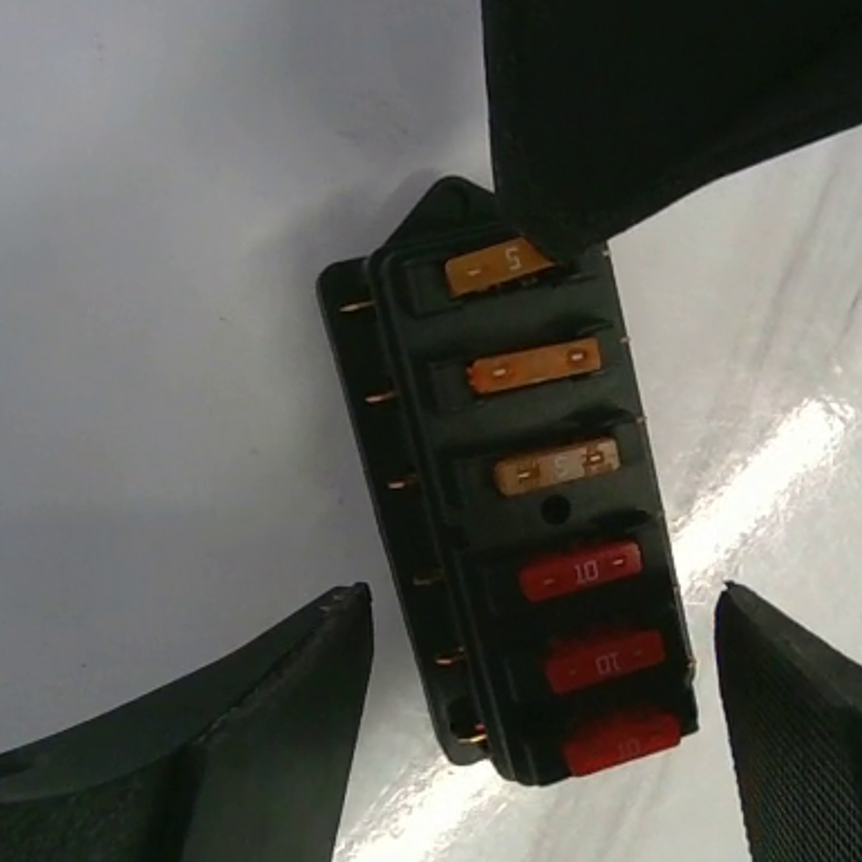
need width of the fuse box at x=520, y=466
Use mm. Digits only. 48
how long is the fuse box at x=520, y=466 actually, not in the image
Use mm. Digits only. 105
